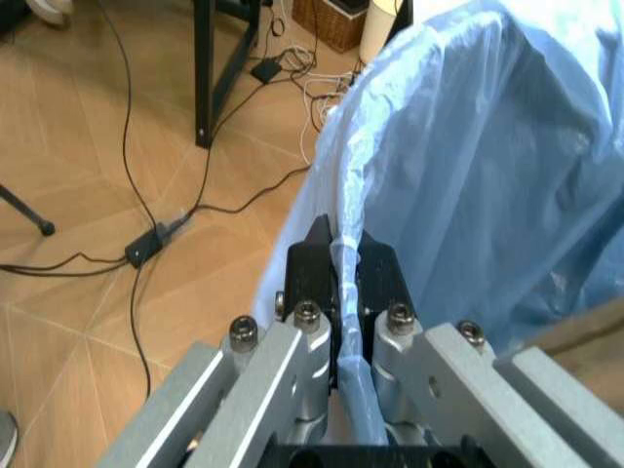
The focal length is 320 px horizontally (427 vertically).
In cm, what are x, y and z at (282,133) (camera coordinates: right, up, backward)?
(-12.3, 34.1, -138.5)

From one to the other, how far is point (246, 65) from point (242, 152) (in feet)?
1.645

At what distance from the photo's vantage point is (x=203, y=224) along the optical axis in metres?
1.046

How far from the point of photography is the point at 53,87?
1.187 m

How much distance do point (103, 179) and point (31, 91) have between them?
0.443m

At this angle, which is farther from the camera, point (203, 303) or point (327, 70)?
point (327, 70)

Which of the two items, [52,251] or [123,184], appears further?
[123,184]

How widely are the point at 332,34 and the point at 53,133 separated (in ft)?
4.719

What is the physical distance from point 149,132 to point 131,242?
40.5 centimetres

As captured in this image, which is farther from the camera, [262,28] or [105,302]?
[262,28]

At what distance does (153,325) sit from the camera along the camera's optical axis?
848mm

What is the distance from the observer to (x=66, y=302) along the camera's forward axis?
820 mm

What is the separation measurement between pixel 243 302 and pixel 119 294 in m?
0.338

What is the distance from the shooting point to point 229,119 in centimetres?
134.8

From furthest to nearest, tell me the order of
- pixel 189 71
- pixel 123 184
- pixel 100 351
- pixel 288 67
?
1. pixel 288 67
2. pixel 189 71
3. pixel 123 184
4. pixel 100 351

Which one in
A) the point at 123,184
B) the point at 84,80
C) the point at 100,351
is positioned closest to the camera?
the point at 100,351

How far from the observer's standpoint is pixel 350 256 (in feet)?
0.321

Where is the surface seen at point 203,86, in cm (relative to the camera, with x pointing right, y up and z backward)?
(-36.3, 38.3, -106.6)

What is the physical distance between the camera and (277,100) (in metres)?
1.497

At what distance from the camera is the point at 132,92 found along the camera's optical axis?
1.286m

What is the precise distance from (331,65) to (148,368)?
1492mm

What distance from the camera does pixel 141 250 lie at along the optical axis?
0.913m

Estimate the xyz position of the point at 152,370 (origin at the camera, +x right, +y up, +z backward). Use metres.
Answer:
(-0.399, -0.255, -0.792)
